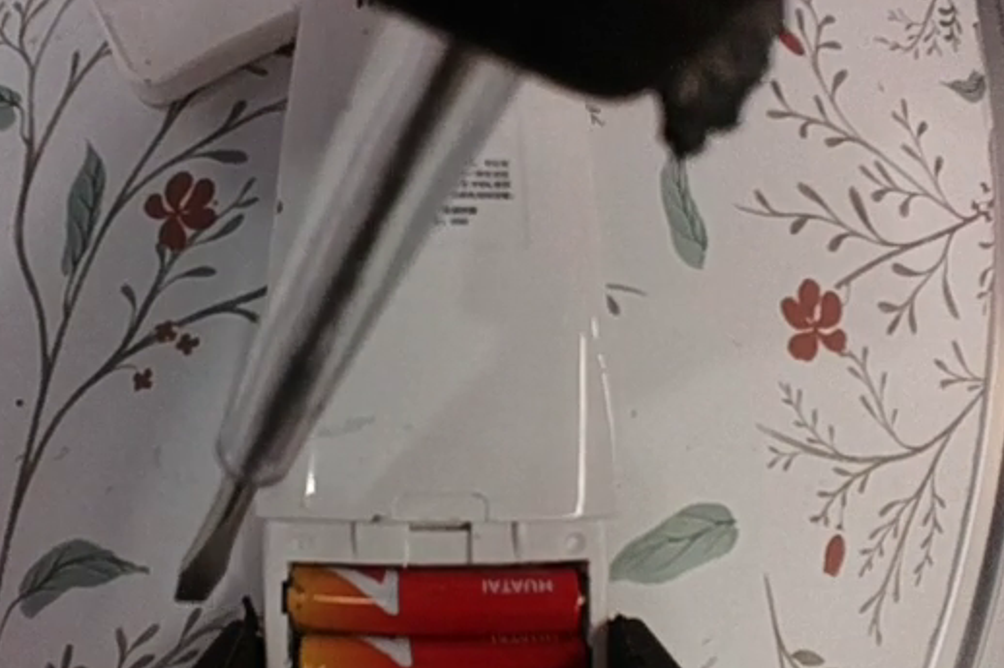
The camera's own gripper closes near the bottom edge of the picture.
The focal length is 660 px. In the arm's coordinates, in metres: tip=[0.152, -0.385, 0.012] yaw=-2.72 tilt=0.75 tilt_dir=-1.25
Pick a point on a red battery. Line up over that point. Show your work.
Red battery: at (367, 601)
Going straight down, the gripper lands at: (434, 654)
Error right in the picture ≈ -0.011 m
Error up in the picture ≈ 0.010 m
Picture right, in the arm's axes = (cos(yaw), sin(yaw)) = (cos(-2.72), sin(-2.72)) = (-0.912, -0.409)
Picture up, in the arm's axes = (-sin(yaw), cos(yaw)) = (0.409, -0.912)
Move = error right × picture right + error up × picture up = -0.011 × (-0.912, -0.409) + 0.010 × (0.409, -0.912) = (0.014, -0.005) m
New position = tip + move = (0.152, -0.385) + (0.014, -0.005) = (0.166, -0.390) m
Length of the move = √(0.014² + (-0.005)²) = 0.015 m
Lined up already (within 0.02 m)? 0.015 < 0.02, so yes
